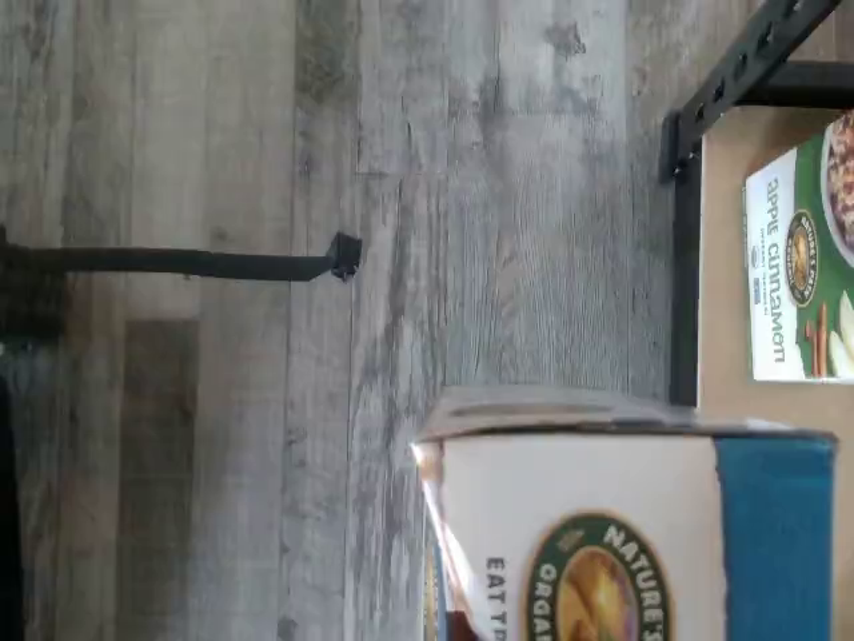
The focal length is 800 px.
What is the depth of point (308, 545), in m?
0.58
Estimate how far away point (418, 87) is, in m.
0.60
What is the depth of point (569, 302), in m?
0.58
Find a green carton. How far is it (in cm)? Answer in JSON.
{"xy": [799, 266], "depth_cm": 41.9}
